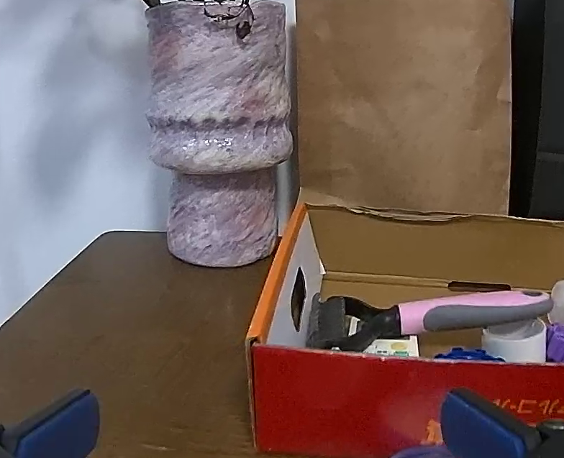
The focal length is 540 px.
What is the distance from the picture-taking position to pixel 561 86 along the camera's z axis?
413mm

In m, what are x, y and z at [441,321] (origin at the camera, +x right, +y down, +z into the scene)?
(0.106, 0.061, 0.344)

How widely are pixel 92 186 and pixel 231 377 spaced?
37.2 centimetres

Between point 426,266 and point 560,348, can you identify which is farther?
point 426,266

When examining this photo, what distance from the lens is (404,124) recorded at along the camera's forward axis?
0.481 metres

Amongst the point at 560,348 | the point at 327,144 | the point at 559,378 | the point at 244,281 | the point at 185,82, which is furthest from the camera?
the point at 327,144

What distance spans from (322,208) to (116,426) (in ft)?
0.822

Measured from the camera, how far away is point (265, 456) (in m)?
0.273

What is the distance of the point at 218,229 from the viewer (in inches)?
19.38

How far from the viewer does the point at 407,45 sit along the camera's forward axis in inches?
18.44

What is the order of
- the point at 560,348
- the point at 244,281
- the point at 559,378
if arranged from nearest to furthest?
1. the point at 559,378
2. the point at 560,348
3. the point at 244,281

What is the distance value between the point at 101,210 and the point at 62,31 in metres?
0.223

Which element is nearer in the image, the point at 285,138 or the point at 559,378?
the point at 559,378

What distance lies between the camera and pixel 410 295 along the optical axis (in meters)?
0.450

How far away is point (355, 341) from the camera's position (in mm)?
328

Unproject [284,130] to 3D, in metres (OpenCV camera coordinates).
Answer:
(0.002, -0.090, 0.488)

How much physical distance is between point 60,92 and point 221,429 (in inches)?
18.25

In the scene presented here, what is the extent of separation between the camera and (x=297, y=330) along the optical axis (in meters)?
0.336

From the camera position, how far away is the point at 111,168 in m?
0.611

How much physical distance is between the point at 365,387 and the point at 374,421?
0.077ft

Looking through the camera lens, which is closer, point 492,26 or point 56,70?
point 492,26

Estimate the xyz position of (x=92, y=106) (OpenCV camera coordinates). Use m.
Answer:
(-0.219, -0.145, 0.587)

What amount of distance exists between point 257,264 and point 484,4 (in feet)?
1.085
